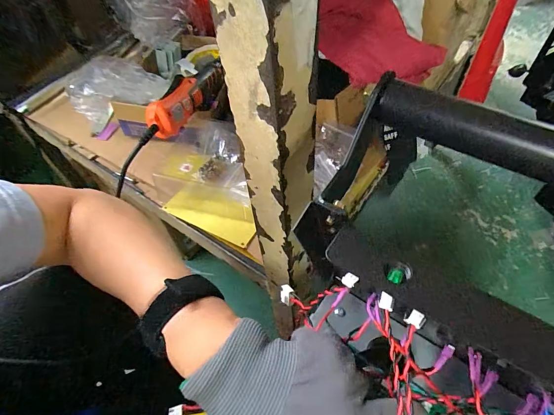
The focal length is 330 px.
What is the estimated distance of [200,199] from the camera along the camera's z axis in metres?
0.48

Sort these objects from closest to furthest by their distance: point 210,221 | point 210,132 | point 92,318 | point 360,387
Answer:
point 360,387
point 92,318
point 210,221
point 210,132

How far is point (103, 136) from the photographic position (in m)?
0.61

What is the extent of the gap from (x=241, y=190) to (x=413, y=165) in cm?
73.6

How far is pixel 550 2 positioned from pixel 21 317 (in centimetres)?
233.9

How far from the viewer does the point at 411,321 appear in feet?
0.59

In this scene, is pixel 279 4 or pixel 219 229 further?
pixel 219 229

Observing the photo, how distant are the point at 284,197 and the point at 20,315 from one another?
0.34 meters

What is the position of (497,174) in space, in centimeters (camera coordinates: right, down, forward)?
(65.0, -9.7, 96.0)

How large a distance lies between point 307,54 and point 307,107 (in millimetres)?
34

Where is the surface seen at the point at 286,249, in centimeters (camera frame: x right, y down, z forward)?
(0.9, 3.9, 30.1)

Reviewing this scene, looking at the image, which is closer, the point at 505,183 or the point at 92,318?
the point at 92,318

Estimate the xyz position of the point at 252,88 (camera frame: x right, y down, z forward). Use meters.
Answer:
(-0.014, -0.065, 0.178)

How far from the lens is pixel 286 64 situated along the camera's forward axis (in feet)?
0.54

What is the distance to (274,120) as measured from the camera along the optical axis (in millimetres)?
185

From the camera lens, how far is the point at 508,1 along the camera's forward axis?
2.752 feet

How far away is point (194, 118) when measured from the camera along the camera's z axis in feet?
1.72

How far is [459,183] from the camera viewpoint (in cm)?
96.1

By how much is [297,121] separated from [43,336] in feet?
1.24

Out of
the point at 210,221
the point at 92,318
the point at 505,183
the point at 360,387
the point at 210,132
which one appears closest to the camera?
the point at 360,387

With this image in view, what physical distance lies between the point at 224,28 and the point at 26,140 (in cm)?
74.0

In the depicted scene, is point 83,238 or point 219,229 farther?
point 219,229

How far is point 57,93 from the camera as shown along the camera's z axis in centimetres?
67.2
